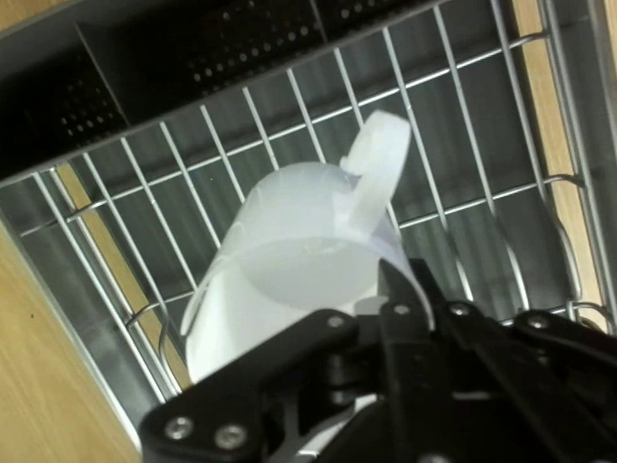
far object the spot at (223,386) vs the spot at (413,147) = the spot at (413,147)
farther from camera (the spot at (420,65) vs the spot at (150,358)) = the spot at (150,358)
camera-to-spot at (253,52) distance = 28.5 centimetres
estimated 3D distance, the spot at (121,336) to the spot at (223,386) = 27.1 centimetres
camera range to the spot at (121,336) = 33.7 centimetres
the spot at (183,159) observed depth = 32.8 centimetres
